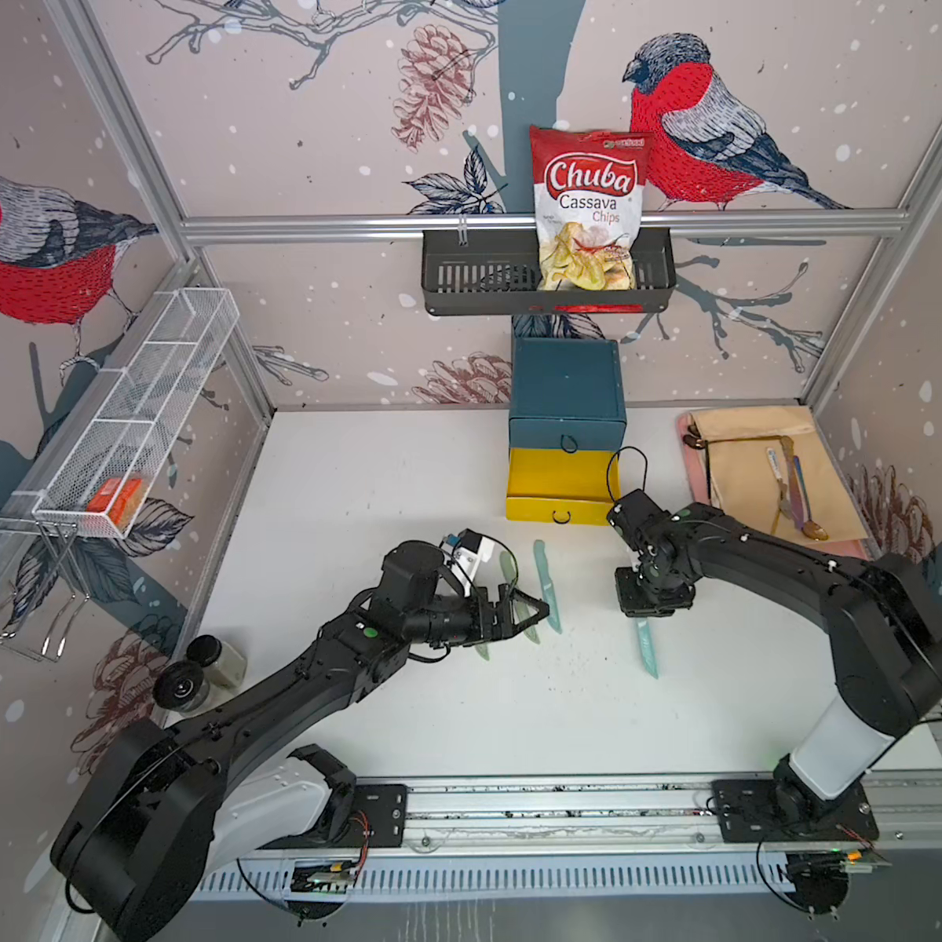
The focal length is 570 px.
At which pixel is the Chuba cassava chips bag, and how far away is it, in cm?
(589, 186), 83.4 cm
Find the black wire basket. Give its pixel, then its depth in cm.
(469, 271), 95.8 cm
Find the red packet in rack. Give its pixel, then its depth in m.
(115, 498), 0.649 m
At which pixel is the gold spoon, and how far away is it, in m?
(814, 530), 1.007 m
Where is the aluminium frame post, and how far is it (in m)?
(161, 188), 0.879 m
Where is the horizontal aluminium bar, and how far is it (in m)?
(191, 219), 0.944 m
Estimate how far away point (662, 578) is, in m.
0.74
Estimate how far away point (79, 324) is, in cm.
76.6
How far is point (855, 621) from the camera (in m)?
0.46
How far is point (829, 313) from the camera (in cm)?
114.7
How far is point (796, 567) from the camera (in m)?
0.54
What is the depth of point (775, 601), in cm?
56.5
